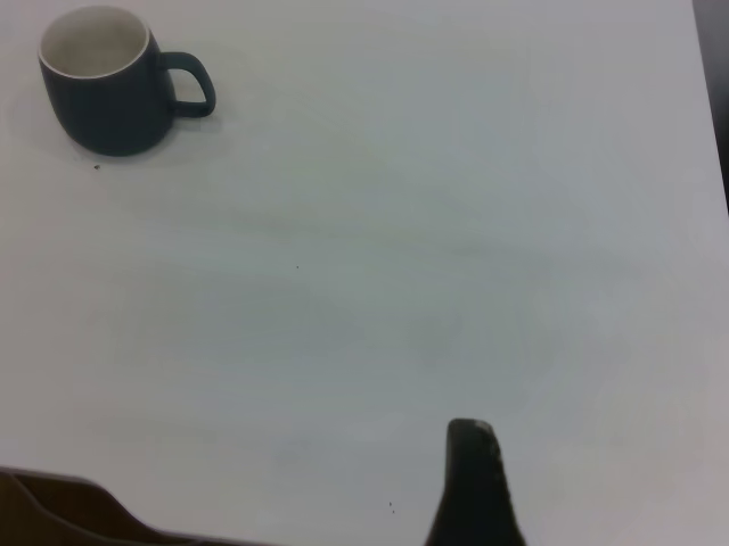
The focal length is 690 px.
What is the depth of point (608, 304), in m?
0.525
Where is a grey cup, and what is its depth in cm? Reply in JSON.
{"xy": [105, 84], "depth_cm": 50.1}
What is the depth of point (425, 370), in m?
0.496
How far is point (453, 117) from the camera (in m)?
0.607
